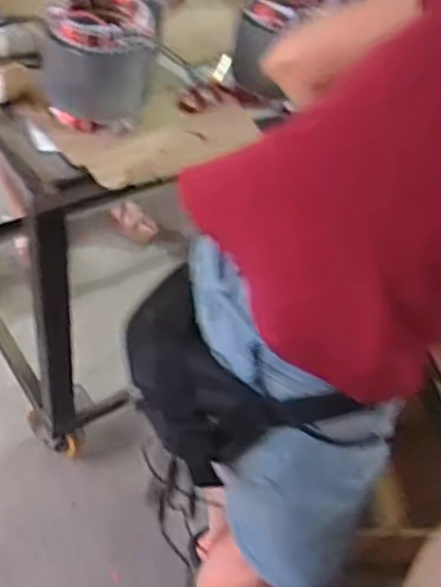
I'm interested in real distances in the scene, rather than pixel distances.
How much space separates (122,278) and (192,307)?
1518 millimetres

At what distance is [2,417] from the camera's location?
1600mm

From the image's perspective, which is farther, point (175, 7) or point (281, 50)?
point (175, 7)

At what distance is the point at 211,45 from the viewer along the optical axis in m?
1.330

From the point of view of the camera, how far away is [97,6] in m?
1.010

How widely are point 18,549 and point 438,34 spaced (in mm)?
1240

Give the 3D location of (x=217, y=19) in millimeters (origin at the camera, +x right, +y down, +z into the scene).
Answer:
(-7, -533, 1327)

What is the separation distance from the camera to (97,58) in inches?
37.37

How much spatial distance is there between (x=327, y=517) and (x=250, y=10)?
772mm

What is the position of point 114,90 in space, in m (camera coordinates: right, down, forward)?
(-0.157, -0.300, 1.003)

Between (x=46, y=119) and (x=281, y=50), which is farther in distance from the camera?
(x=46, y=119)

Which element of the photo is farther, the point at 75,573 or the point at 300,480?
the point at 75,573

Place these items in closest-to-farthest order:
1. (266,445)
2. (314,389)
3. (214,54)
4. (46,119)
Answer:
(314,389) < (266,445) < (46,119) < (214,54)

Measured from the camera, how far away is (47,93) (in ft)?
3.391

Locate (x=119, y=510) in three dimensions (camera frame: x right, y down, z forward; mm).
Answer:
(-234, 501, 1554)

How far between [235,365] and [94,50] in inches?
20.97

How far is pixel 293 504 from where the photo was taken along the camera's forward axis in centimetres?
71.8

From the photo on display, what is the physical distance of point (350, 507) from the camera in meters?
0.717

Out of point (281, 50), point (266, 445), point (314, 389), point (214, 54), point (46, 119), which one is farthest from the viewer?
point (214, 54)

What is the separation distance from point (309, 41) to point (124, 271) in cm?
155.2

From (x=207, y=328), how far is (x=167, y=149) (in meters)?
0.440

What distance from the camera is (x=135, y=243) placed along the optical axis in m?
2.177

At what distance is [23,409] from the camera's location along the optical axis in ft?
5.290
